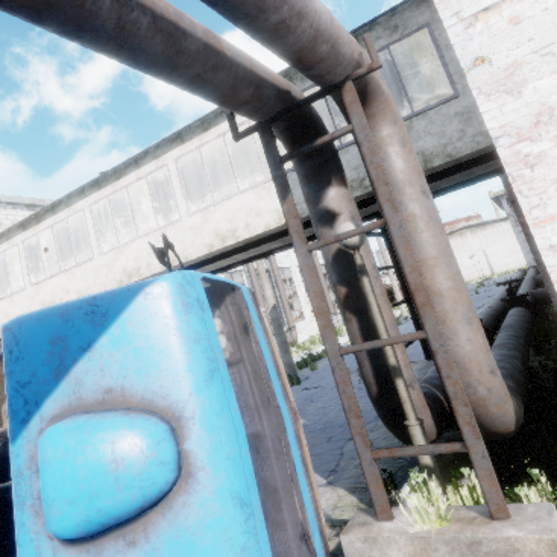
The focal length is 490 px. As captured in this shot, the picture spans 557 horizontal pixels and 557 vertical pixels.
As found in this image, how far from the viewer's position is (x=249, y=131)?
214 inches

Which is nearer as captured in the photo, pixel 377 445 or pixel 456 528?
pixel 456 528

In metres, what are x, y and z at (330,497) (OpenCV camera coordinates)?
(0.68, 3.14, 7.73)

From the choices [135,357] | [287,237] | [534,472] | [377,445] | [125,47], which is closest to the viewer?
[125,47]

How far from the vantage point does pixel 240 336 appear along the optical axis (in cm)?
507

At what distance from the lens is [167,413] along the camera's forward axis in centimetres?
383

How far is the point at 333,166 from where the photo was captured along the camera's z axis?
605 centimetres

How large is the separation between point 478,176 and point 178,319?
9302 mm

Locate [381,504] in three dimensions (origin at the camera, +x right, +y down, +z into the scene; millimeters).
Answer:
(923, 2104, 5088)

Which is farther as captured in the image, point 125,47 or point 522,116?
point 522,116

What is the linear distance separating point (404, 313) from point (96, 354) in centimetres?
4022

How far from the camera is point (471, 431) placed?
469 centimetres

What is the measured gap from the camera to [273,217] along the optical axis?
410 inches

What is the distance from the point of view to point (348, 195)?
6.08 metres

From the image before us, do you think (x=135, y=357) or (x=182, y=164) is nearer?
(x=135, y=357)

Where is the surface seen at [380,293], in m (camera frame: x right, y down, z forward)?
(1.14, 0.14, 5.97)

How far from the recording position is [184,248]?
11.5 m

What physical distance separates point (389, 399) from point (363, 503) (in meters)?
2.17

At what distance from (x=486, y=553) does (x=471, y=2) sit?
16.3ft

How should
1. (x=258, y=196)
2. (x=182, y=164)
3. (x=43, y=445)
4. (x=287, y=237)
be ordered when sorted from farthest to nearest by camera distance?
(x=182, y=164), (x=287, y=237), (x=258, y=196), (x=43, y=445)

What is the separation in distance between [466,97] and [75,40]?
746 cm

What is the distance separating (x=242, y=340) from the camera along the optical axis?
5.07m

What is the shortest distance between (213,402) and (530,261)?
48237 millimetres
